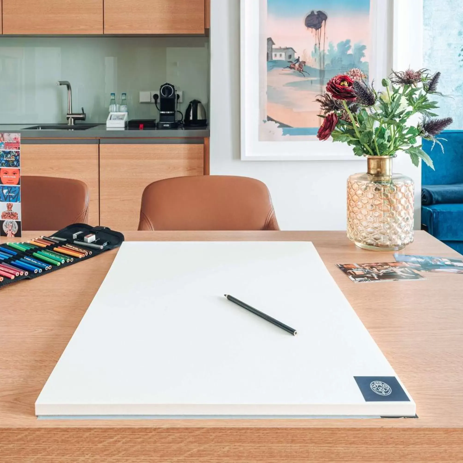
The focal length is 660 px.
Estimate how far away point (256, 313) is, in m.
0.957
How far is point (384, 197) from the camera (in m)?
1.476
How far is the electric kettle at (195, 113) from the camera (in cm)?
435.9
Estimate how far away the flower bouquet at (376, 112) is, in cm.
144.7
